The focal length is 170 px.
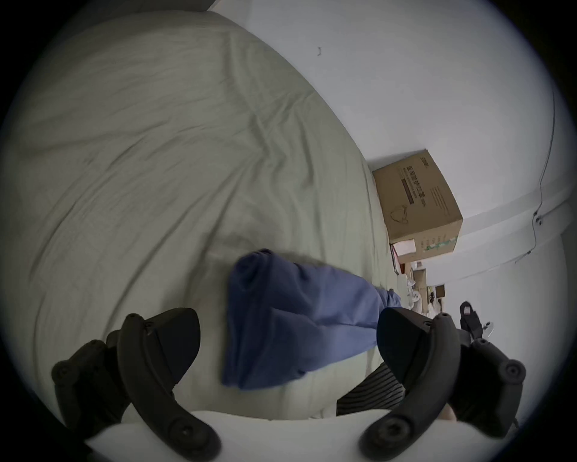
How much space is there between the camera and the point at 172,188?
4.67 inches

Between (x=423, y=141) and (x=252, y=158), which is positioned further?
(x=423, y=141)

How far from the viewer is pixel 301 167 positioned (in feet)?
0.96

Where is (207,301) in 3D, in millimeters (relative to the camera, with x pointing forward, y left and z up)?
(118, 64, -55)

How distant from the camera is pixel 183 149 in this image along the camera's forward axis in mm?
133

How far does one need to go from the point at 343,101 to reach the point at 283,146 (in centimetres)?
84.0

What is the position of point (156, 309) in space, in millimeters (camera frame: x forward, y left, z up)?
(87, 91, -53)

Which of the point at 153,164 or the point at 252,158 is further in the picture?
the point at 252,158

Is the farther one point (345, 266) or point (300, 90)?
point (300, 90)

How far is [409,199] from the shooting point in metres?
0.91

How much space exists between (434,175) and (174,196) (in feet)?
4.31

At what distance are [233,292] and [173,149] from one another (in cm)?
14.3

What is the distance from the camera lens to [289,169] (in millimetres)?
259

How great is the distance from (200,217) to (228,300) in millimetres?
75

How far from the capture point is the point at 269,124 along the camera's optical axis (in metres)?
0.26

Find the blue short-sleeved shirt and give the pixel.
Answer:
(299, 318)

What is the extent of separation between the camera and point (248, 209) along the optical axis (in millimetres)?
176

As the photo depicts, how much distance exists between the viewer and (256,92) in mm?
259
